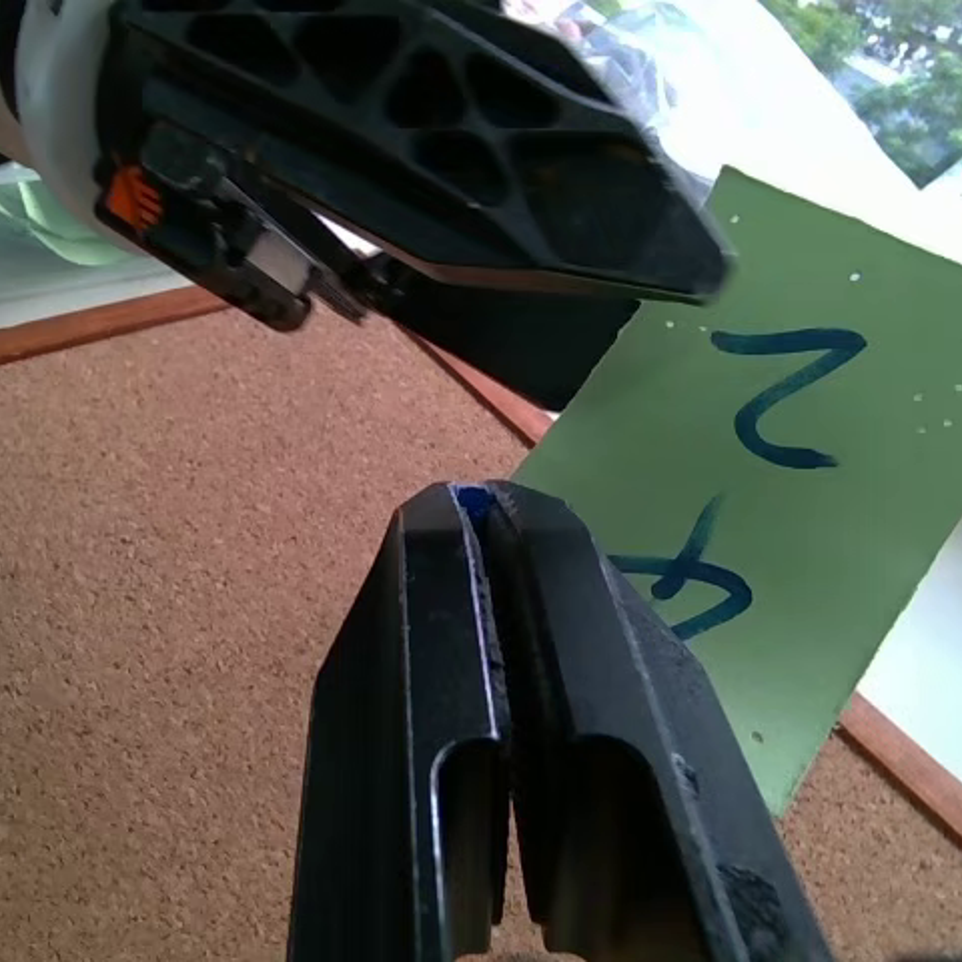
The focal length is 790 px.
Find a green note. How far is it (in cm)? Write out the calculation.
Position in the image: (788, 439)
Opposite edges: (603, 361), (927, 568)
Span in pixels = sqrt((927 - 603)**2 + (568 - 361)**2) = 384 px
Actual span ~ 5.4 cm
Distance from the camera = focal length * actual span / span in pixels = 790 * 5.4 / 384 = 11.1 cm
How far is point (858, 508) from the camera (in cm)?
11.3
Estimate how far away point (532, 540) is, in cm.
7.6
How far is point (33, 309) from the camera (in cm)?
31.8
